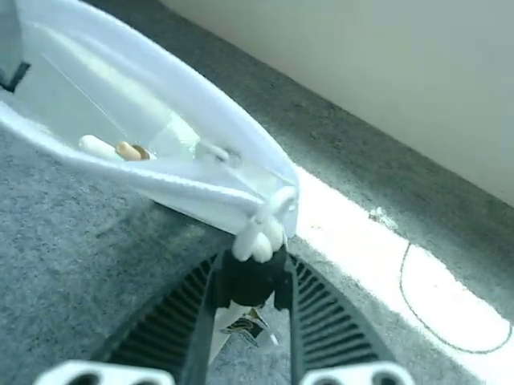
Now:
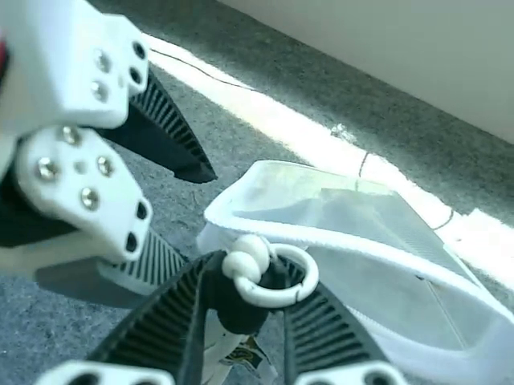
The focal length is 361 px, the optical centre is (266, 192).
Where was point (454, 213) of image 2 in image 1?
[513, 330]
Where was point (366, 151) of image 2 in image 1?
[408, 242]
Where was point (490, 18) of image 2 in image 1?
out of view
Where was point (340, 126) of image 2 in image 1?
[379, 209]
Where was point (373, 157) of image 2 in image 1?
[416, 249]
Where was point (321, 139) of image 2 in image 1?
[358, 223]
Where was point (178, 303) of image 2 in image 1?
on the gripper
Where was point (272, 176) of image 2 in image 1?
hidden
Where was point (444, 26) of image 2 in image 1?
[501, 110]
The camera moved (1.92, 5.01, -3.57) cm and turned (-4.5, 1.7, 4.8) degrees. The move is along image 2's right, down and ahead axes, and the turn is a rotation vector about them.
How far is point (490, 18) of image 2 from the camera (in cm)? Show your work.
Match in image 1: out of view, so can't triangulate
Estimated depth ≈ 35.9 cm
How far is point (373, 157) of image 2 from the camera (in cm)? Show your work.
Match in image 1: (416, 249)
Lens distortion: small
Without the rotation = (416, 249) rotated by (4.5, -1.7, -4.8) degrees = (405, 208)
Shift in y = 208 − 157 = 51 px
Pixels from centre = 208 − 192 = 16 px
Depth = (focal length × move down − pixels from centre × move ahead) / shift = (361 × 5.01 − 16 × (-3.57)) / 51 = (1808.61 − (-57.12)) / 51 = 1865.73 / 51 = 36.6 cm
